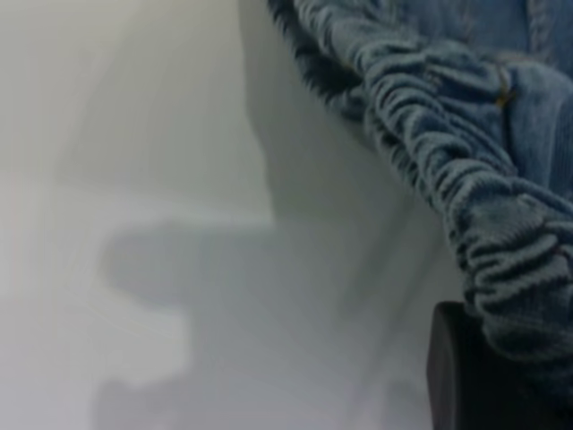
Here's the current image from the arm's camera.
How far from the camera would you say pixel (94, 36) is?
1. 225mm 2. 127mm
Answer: 1.
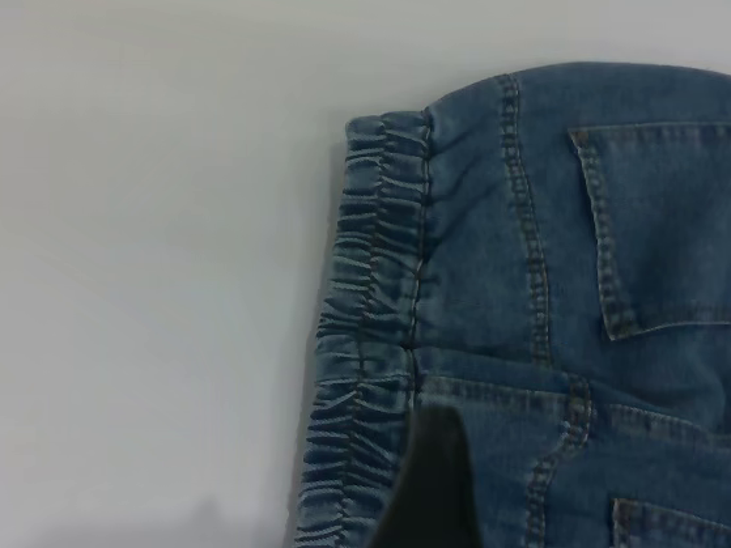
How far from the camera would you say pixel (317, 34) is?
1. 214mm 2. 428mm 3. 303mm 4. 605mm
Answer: 2.
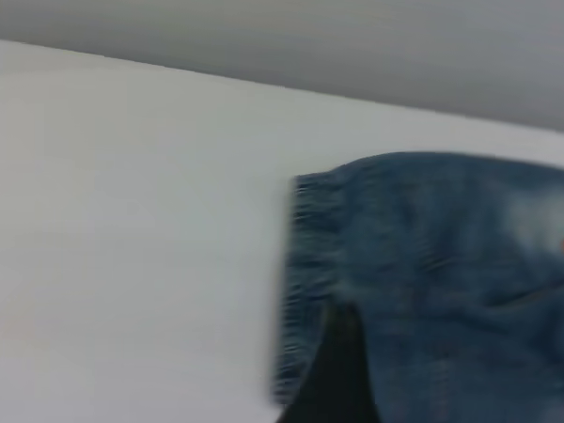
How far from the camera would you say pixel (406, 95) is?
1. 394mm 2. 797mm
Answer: 2.
